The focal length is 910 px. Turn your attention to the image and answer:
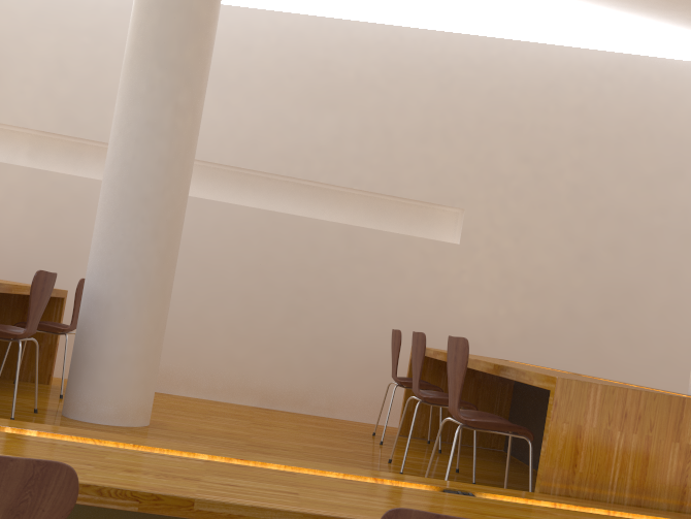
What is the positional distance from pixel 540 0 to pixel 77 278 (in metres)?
3.84

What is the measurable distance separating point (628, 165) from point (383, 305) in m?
2.13

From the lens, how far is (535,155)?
22.0ft

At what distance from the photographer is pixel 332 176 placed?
6590mm

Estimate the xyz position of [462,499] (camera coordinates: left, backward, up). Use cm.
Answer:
(-33, -253, -68)

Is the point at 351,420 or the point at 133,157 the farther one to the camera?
the point at 351,420

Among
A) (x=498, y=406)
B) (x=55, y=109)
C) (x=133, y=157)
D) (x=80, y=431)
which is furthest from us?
(x=55, y=109)

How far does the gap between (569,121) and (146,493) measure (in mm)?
5384

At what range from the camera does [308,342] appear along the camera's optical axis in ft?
21.3

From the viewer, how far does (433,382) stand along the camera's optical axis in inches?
238

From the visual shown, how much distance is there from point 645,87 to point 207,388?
391cm

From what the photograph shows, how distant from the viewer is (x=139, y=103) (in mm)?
4628

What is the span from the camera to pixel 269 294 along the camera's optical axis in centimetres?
650

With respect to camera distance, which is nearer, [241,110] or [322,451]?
[322,451]

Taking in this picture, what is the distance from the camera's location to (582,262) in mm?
6695

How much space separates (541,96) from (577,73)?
1.06ft

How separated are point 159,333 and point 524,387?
2.42 m

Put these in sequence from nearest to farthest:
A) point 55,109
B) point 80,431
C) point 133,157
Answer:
point 80,431 → point 133,157 → point 55,109

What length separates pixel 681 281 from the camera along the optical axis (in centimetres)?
675

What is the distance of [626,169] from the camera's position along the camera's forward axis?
6.77 meters

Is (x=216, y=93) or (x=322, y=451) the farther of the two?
(x=216, y=93)

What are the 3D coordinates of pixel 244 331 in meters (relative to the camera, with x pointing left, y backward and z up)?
(0.70, -6.48, -0.51)

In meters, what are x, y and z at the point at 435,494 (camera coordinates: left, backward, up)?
(-0.25, -2.55, -0.67)
